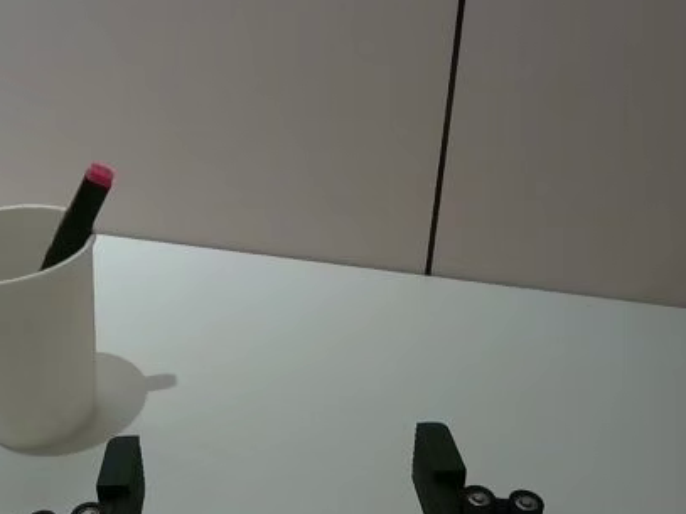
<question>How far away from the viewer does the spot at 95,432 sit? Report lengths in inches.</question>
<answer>Roughly 13.8 in.</answer>
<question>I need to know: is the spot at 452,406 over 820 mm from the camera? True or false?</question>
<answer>False.</answer>
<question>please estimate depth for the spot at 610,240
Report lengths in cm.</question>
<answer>Somewhere near 48.0 cm.</answer>
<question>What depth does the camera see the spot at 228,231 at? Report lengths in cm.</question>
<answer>It's roughly 53.1 cm from the lens.</answer>
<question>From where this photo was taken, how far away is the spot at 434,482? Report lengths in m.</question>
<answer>Depth: 0.149 m.</answer>
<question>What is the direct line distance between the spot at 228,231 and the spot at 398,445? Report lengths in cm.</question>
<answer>roughly 24.3 cm</answer>
